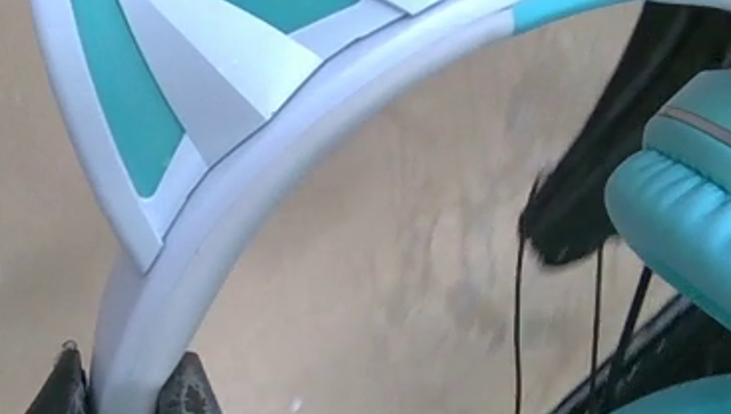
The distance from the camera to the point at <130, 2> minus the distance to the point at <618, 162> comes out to -213mm.
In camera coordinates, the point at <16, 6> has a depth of 382mm.
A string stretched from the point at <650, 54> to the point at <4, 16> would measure 272mm.
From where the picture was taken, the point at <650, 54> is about 317mm away.
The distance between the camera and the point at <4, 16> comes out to 378mm.
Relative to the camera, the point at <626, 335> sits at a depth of 568mm.
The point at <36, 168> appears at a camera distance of 377mm.
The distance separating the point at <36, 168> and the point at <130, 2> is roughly 305mm.
